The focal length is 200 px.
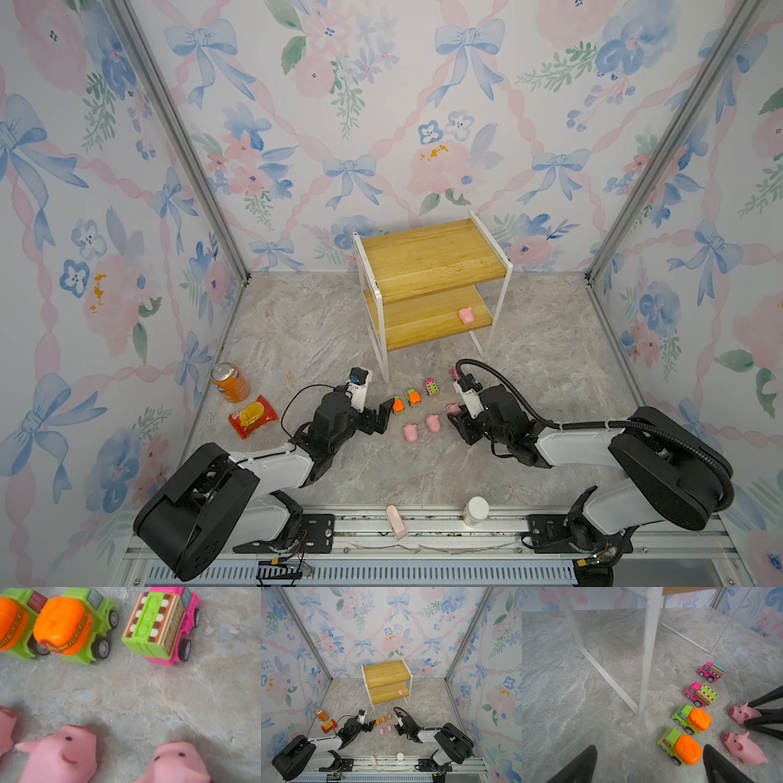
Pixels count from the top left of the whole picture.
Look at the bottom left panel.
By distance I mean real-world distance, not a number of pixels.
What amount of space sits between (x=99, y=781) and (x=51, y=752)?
0.104ft

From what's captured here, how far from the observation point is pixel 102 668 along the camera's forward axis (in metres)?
0.143

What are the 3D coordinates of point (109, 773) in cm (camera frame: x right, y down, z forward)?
(-1.1, 4.7, 11.9)

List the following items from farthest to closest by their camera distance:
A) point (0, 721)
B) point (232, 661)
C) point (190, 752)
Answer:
point (0, 721) > point (232, 661) > point (190, 752)

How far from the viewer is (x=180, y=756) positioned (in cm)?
8.5

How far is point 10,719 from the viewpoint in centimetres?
14.6

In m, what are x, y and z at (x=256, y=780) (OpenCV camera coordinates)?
(0.062, 0.045, 0.088)

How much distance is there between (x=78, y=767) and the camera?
105 millimetres

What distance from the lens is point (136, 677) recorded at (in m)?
0.131

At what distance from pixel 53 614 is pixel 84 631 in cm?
1.7

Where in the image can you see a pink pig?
(177, 768)

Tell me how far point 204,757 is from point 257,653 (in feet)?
0.216

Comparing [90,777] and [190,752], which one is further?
[90,777]

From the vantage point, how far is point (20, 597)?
147mm

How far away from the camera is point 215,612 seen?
0.125m

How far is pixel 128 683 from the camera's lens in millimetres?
132

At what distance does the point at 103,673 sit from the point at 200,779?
3.54 inches

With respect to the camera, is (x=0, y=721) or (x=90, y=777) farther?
(x=0, y=721)
